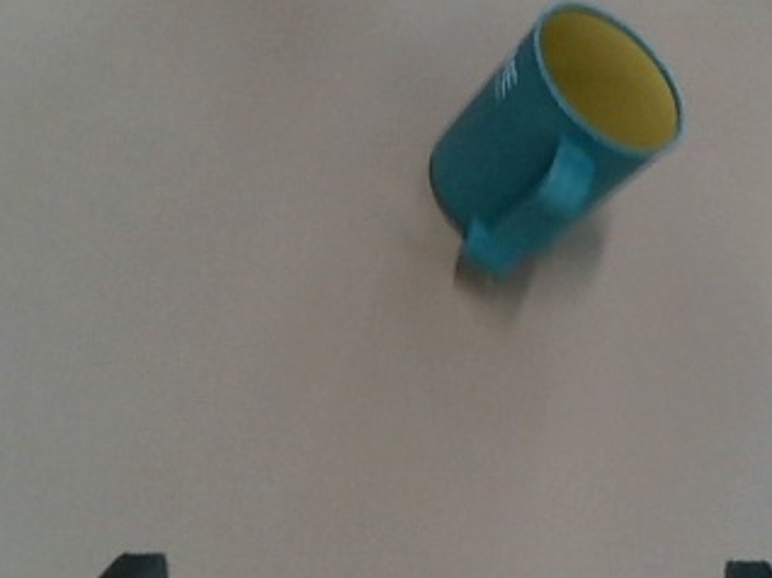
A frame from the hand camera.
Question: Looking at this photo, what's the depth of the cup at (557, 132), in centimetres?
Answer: 38.1 cm

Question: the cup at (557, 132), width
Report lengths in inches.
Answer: 2.7 in

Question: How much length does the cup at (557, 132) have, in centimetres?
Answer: 12.0 cm

